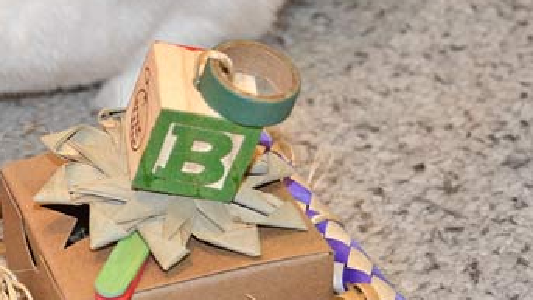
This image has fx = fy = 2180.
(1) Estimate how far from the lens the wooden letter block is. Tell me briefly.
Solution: 578 mm, roughly.
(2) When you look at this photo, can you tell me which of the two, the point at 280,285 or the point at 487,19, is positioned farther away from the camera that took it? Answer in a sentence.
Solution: It would be the point at 487,19.
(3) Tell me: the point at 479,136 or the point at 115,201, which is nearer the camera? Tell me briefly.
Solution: Looks like the point at 115,201.
